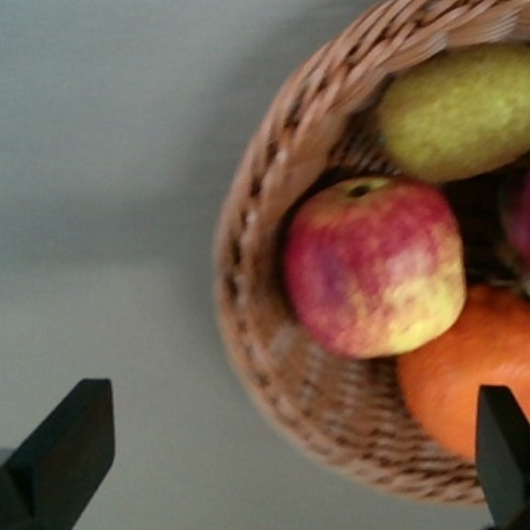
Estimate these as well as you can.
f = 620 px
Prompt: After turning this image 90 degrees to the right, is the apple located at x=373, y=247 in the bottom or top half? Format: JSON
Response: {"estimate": "bottom"}

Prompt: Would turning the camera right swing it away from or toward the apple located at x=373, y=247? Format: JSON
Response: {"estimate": "toward"}

